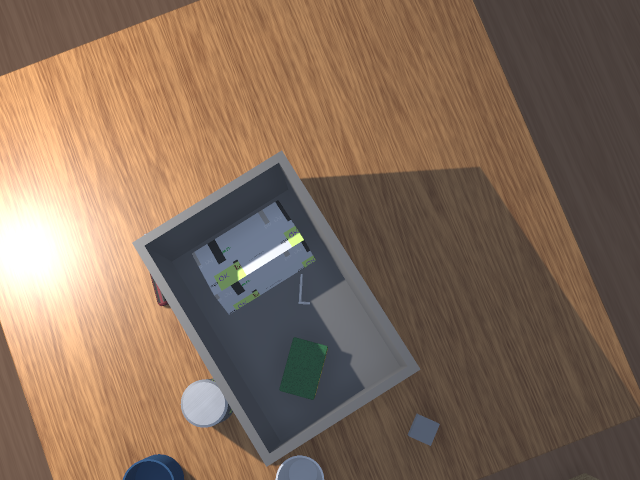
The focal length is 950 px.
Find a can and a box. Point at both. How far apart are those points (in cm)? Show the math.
Can: at (204, 404), depth ≈ 148.1 cm
Box: at (253, 257), depth ≈ 152.3 cm
Gap across the image ≈ 23.9 cm
Depth gap = 152.3 − 148.1 = 4.2 cm
Total distance = √(gap across the image² + depth gap²) = √(23.9² + 4.2²) = 24.3 cm
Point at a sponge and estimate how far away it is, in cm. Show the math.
Position in the image: (303, 368)
Edges: (296, 395), (310, 342)
Size in the image = √((310 − 296)² + (395 − 342)²) = 55 px
Real size ≈ 8.9 cm
Depth = focal length × real size ÷ size in the image = 950 × 8.9 ÷ 55 = 153.7 cm
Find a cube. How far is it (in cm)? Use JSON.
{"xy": [423, 429], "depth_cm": 153.6}
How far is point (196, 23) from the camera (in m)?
1.677
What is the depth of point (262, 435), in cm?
140.4
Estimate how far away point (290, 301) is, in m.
1.605
